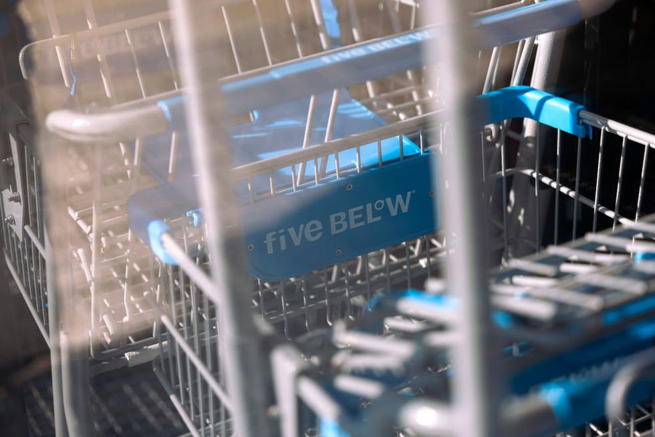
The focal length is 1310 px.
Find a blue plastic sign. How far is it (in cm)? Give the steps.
Position in the image: (339, 219)
Edges: (248, 250), (432, 188)
Size in pixels = sqrt((432 - 248)**2 + (250 - 188)**2) = 194 px
Real size ~ 19.0 cm
Distance from the camera = focal length * real size / size in pixels = 1310 * 19.0 / 194 = 128.3 cm
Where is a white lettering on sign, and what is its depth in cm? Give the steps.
Position in the image: (338, 222)
Edges: (265, 245), (410, 200)
Size in pixels = sqrt((410 - 265)**2 + (245 - 200)**2) = 152 px
Real size ~ 15.0 cm
Distance from the camera = focal length * real size / size in pixels = 1310 * 15.0 / 152 = 129.3 cm
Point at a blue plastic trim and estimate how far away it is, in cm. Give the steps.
Position in the image: (529, 108)
Edges: (476, 100), (588, 127)
Size in pixels = sqrt((588 - 476)**2 + (127 - 100)**2) = 115 px
Real size ~ 11.5 cm
Distance from the camera = focal length * real size / size in pixels = 1310 * 11.5 / 115 = 131.0 cm
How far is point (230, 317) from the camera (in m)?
0.923
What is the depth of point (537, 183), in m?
1.392
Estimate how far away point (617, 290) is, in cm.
94.1
